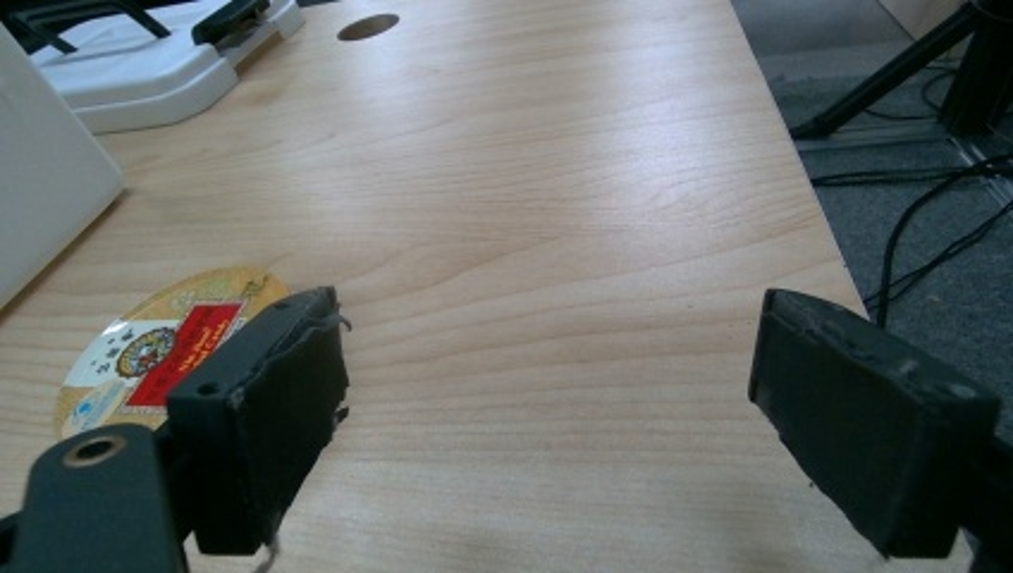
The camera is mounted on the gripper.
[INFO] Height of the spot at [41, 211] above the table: 0.022 m
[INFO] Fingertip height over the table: 0.037 m
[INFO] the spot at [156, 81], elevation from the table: 0.026 m
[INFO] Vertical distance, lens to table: 0.123 m
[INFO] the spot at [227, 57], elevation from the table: 0.016 m
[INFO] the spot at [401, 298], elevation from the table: 0.000 m
